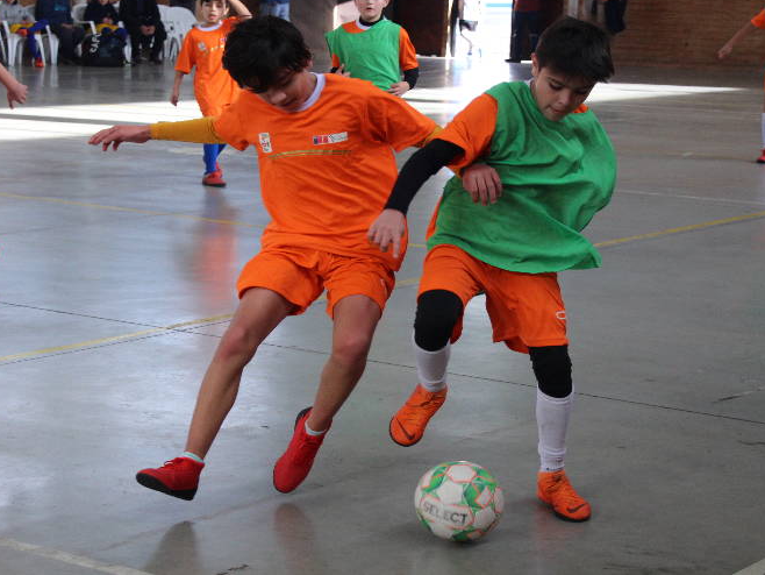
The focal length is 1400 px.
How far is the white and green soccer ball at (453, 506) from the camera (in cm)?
381.1
